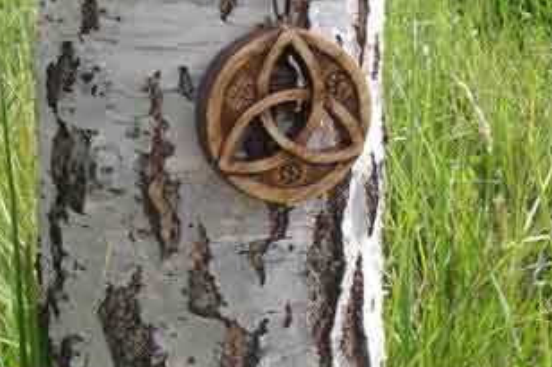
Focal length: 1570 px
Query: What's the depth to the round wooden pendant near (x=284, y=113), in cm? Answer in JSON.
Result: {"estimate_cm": 72.1}
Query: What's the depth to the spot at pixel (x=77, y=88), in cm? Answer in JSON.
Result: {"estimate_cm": 72.4}
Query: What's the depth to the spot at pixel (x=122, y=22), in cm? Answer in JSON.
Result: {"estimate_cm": 71.0}
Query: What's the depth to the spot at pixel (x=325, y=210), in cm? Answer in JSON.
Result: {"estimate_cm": 74.2}
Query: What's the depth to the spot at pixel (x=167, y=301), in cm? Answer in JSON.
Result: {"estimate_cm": 72.7}
